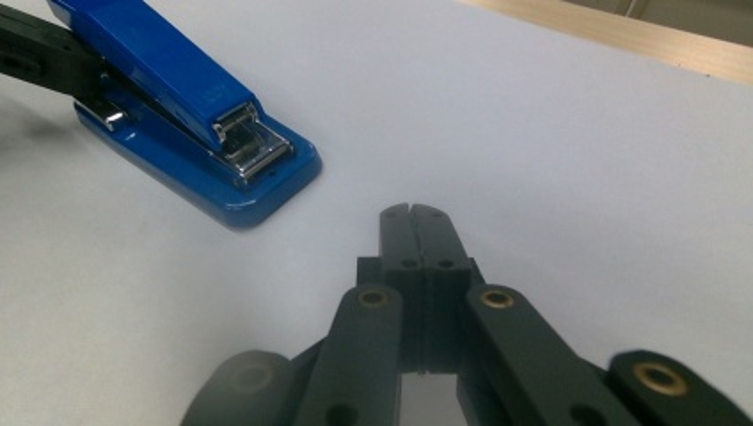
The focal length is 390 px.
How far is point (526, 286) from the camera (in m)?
0.133
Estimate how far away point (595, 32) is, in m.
0.289
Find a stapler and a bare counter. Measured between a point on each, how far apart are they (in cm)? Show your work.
Stapler: at (190, 107), depth ≈ 14.0 cm
Bare counter: at (576, 160), depth ≈ 17.2 cm
Difference in the image plane ≈ 15.8 cm
Depth difference = 17.2 − 14.0 = 3.2 cm
Distance = √(difference in the image plane² + depth difference²) = √(15.8² + 3.2²) = 16.1 cm
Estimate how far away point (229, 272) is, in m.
0.139
